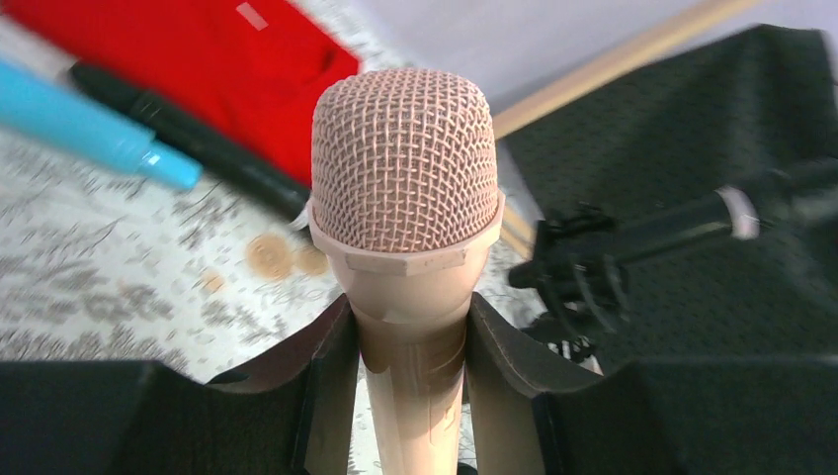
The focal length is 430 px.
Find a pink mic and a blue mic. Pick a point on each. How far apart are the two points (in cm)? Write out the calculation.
Pink mic: pixel (405, 163), depth ~ 8.7 cm
Blue mic: pixel (90, 130), depth ~ 24.5 cm
Difference across the image ~ 19.6 cm
Depth difference = 24.5 - 8.7 = 15.8 cm
Total distance = sqrt(difference across the image**2 + depth difference**2) = sqrt(19.6**2 + 15.8**2) = 25.2 cm
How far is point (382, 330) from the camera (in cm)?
11.2
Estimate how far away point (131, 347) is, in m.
0.250
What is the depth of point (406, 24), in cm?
57.7
